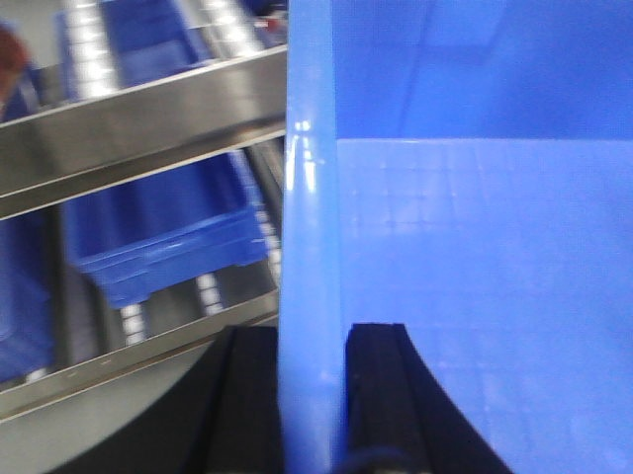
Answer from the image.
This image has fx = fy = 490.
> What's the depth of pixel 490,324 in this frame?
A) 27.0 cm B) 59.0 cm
A) 27.0 cm
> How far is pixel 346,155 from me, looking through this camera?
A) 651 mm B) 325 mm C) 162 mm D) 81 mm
B) 325 mm
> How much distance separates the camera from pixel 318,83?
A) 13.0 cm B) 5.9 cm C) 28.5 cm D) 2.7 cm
A) 13.0 cm
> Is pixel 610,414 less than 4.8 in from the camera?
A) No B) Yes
A) No
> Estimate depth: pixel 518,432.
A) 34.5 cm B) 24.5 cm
B) 24.5 cm
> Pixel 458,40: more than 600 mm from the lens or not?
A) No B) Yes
A) No
